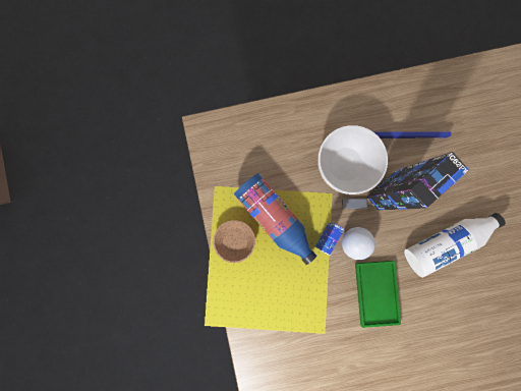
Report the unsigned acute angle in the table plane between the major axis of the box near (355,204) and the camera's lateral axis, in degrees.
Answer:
1
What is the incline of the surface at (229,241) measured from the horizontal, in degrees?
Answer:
1
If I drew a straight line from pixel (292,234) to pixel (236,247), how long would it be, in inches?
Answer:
5.3
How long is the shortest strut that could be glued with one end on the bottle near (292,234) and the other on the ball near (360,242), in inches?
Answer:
2.2
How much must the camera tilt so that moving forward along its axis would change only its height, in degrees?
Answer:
3
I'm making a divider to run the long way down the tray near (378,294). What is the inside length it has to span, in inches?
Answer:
4.9
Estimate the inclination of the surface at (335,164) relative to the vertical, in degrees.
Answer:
89
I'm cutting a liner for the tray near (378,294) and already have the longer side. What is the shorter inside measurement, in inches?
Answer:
2.9
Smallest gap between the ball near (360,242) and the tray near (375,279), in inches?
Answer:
0.6
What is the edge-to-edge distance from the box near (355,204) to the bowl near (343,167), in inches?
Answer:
1.0
